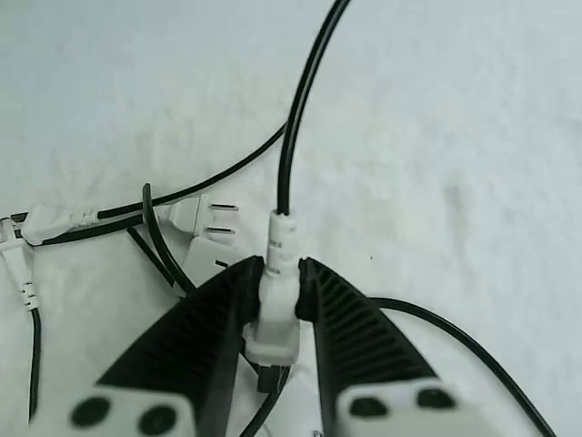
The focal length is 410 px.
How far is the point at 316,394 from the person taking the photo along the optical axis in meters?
0.181

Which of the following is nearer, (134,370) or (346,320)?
(134,370)

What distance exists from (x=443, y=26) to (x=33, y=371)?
0.947 feet

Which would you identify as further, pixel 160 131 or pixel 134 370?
pixel 160 131

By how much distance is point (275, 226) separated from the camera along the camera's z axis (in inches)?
4.91

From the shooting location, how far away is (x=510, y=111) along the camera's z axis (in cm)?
20.4

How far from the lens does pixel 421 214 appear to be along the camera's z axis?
0.199 metres

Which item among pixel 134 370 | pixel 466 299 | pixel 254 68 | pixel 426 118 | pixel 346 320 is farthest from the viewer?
pixel 254 68

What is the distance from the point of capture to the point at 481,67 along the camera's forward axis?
0.213 meters

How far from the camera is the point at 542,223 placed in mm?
187

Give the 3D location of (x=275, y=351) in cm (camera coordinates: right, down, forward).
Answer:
(-0.8, 4.4, 13.5)

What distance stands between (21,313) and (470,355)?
0.237 metres

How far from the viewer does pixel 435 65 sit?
219 mm

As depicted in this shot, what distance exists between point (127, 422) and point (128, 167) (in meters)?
0.197

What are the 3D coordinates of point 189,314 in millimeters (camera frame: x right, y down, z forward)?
(-28, 25, 106)

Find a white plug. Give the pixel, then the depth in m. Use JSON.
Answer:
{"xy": [274, 310], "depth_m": 0.129}

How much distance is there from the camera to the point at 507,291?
0.599ft

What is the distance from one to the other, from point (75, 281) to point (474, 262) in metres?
0.209
